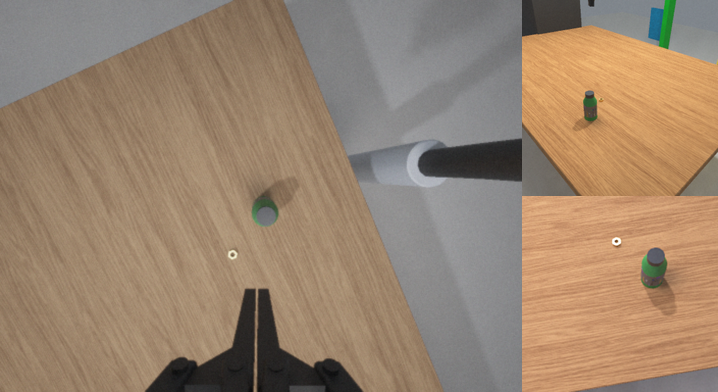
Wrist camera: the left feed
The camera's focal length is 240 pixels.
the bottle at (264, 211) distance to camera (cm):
37.4
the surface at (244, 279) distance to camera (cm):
48.5
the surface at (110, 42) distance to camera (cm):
107.6
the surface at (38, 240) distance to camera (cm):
46.6
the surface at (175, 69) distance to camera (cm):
44.6
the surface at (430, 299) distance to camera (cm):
123.0
